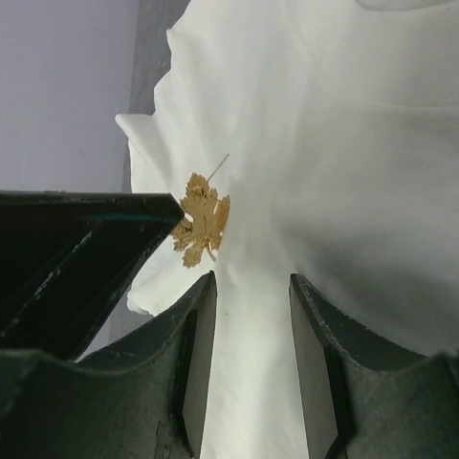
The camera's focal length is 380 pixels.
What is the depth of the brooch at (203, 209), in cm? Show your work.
Physical span ≈ 2.4 cm
Edges: (180, 203), (228, 217)
Apparent span = √((228 - 180)² + (217 - 203)²) = 50 px
Distance = focal length · physical span / apparent span = 380 · 2.4 / 50 = 18.2 cm
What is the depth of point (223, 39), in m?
0.214
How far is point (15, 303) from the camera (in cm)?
11.7
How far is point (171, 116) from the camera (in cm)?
29.2
